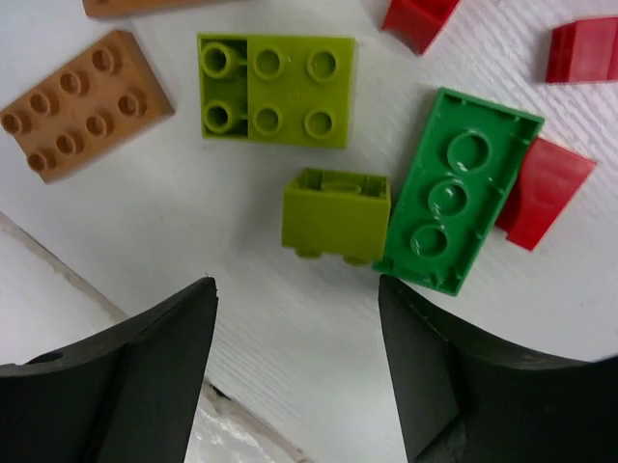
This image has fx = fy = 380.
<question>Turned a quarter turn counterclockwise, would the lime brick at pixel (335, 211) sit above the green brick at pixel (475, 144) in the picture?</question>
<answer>No.</answer>
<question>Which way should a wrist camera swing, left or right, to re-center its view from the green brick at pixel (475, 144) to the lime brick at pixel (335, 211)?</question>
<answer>Left.</answer>
